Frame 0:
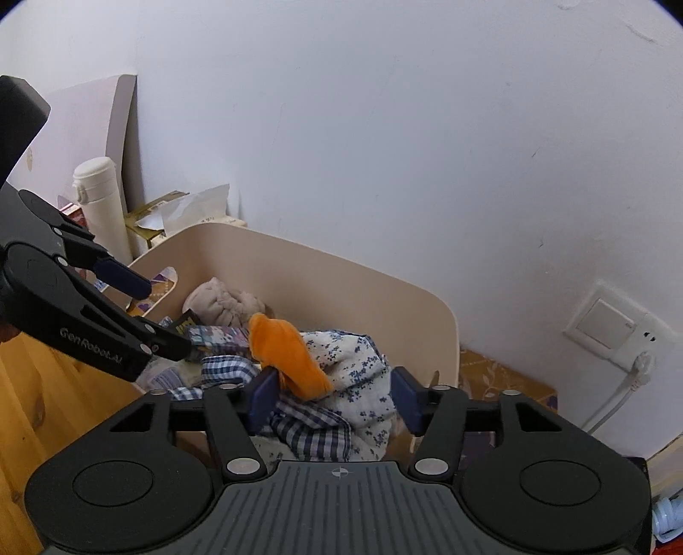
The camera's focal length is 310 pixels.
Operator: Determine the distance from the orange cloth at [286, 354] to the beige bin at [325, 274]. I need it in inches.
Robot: 6.9
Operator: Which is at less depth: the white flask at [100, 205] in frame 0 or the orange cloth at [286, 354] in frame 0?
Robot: orange cloth
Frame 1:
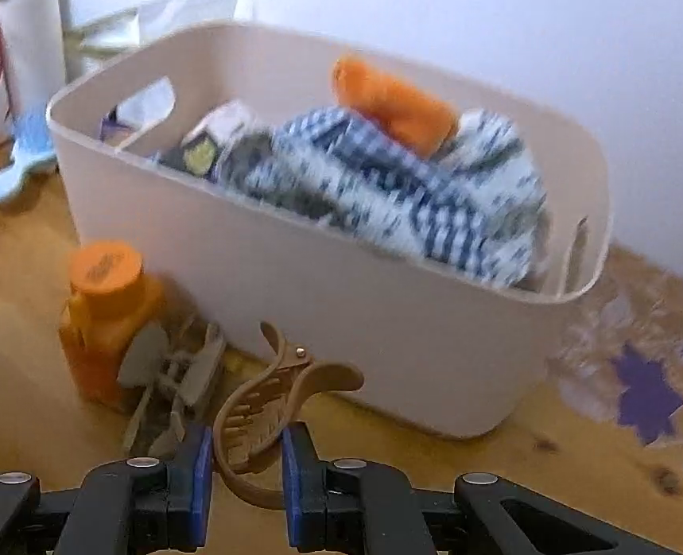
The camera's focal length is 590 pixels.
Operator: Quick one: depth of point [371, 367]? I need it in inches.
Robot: 10.5
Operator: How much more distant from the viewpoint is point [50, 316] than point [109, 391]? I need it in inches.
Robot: 2.1
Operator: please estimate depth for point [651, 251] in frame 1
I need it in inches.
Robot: 17.2
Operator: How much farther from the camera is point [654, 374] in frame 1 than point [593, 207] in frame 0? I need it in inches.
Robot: 4.5
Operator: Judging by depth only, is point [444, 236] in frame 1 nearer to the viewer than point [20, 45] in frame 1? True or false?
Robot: True
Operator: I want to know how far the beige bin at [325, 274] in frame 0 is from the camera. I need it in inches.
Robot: 12.3
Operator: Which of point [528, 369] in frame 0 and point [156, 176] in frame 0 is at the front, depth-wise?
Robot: point [528, 369] in frame 0
